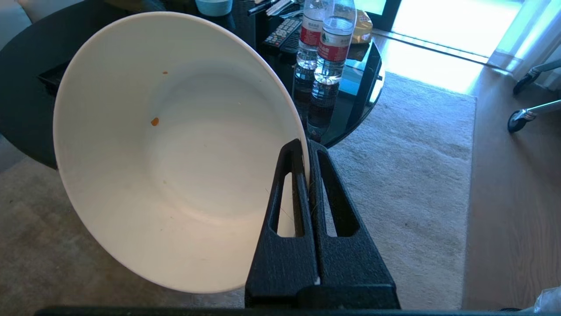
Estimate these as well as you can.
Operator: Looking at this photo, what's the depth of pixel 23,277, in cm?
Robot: 75.3 centimeters.
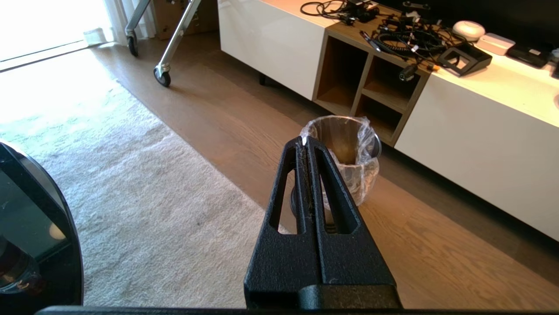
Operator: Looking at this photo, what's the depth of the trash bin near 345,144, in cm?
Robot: 85.0 centimeters.
